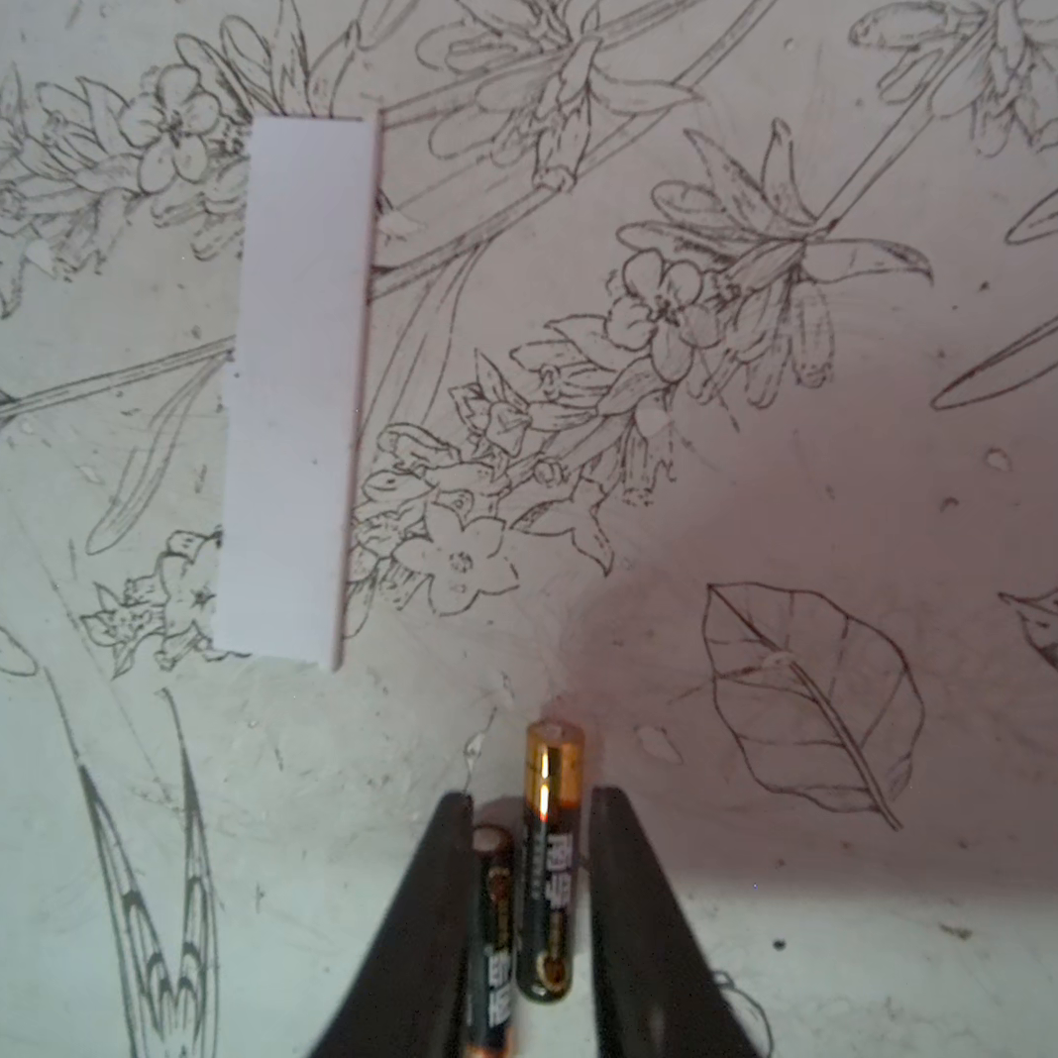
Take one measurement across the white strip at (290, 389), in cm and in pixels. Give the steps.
Real size ≈ 2.6 cm
Opposite edges: (225, 385), (360, 395)
Size in the image = √((360 - 225)² + (395 - 385)²) = 135 px
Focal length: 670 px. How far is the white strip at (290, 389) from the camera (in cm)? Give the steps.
Depth = focal length · real size / size in the image = 670 · 2.6 / 135 = 12.9 cm
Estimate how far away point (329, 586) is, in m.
0.126
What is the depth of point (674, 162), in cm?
12.2
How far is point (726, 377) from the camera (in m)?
0.121
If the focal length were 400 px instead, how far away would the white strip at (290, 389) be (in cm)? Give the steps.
Depth = focal length · real size / size in the image = 400 · 2.6 / 135 = 7.7 cm
